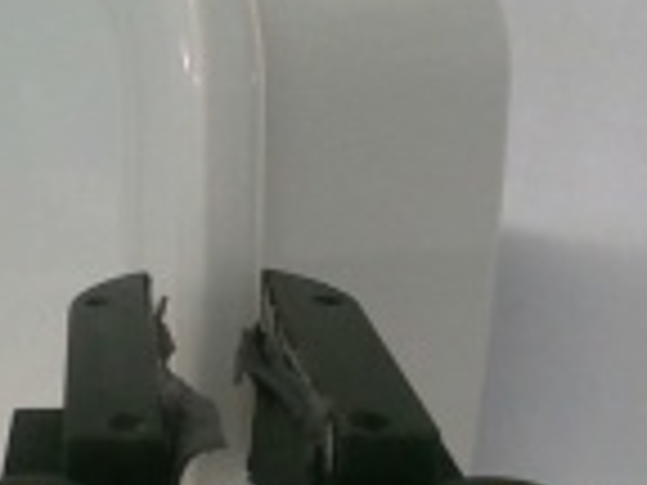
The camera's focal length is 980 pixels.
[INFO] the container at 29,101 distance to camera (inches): 5.4
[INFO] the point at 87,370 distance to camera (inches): 3.2
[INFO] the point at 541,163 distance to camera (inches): 8.2
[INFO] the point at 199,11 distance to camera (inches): 4.0
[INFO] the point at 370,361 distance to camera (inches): 3.4
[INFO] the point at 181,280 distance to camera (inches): 4.2
